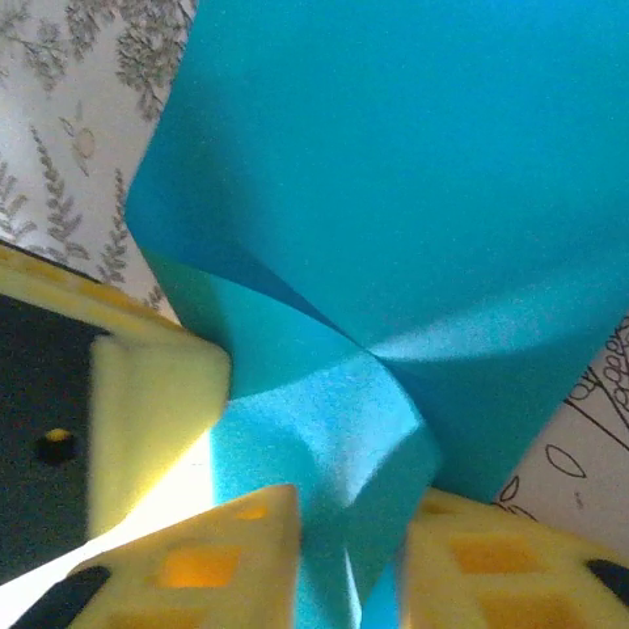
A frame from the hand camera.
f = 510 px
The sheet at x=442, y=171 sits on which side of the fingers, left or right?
right
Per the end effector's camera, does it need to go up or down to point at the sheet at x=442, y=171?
up
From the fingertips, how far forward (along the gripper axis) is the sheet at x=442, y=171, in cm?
around 1.3 centimeters
